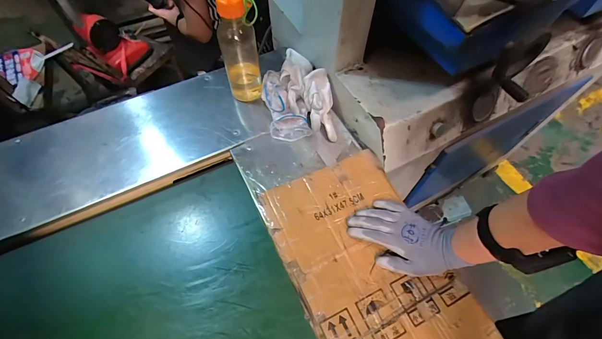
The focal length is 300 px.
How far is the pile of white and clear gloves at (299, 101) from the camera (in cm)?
61.7
